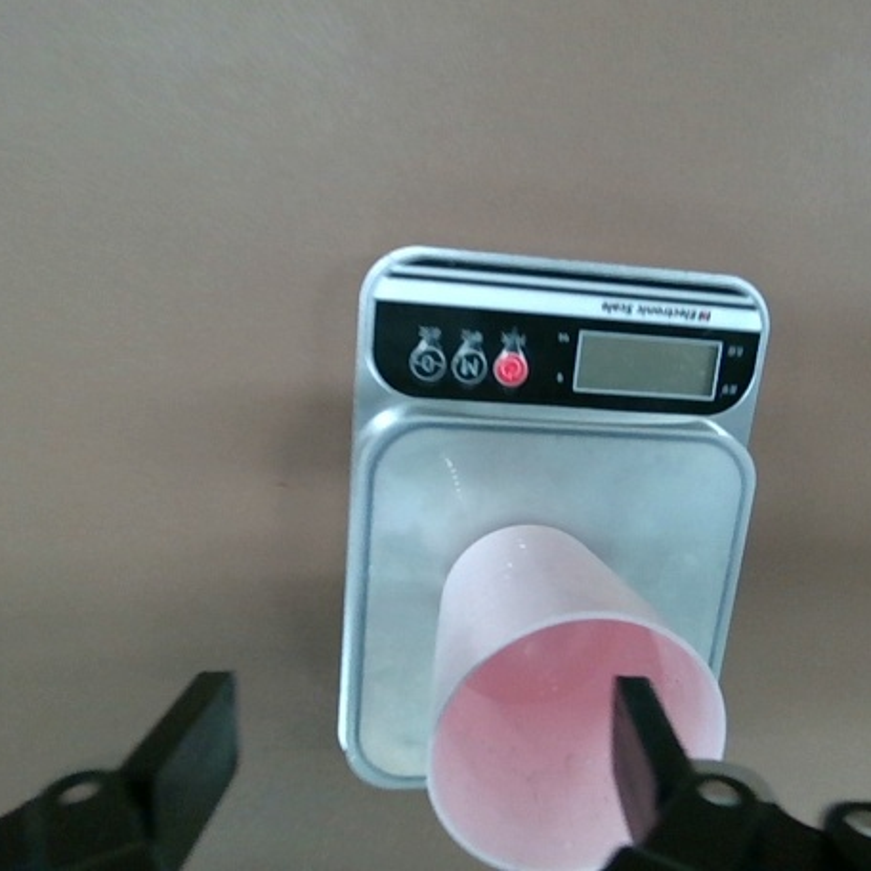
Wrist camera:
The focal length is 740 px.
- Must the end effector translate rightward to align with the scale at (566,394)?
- Yep.
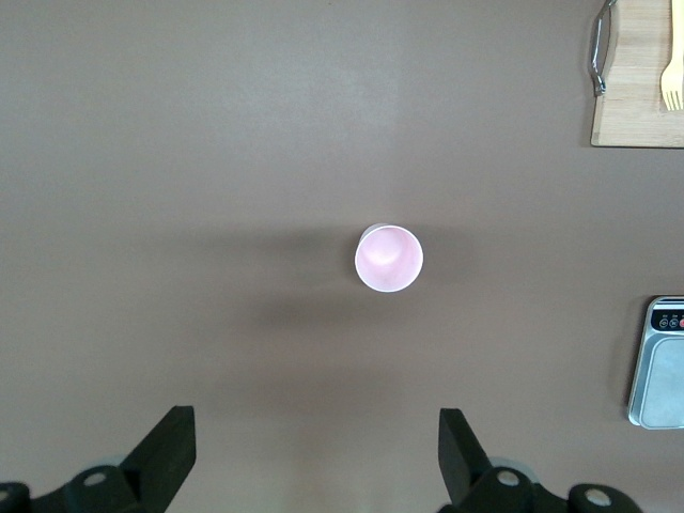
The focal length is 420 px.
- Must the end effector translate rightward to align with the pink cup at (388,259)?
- Yep.
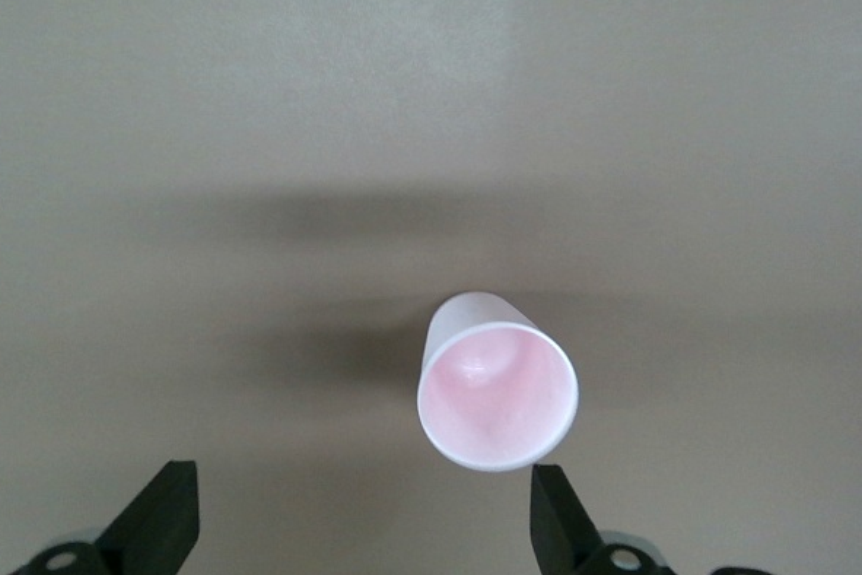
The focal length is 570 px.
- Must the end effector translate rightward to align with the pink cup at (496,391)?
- Yep.
